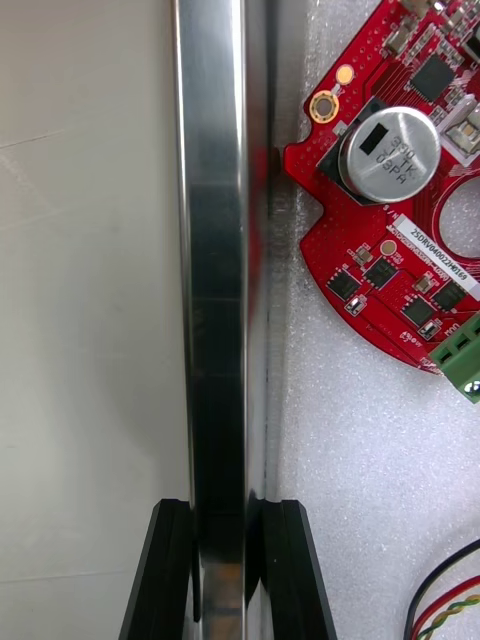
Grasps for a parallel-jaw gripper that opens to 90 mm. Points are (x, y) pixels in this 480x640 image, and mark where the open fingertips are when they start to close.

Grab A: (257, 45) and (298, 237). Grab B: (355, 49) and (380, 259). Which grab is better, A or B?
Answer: B

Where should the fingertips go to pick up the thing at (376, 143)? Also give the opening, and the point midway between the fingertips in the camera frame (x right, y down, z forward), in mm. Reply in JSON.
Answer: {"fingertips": [[365, 56], [396, 248]], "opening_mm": 39, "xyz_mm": [31, -34, 82]}

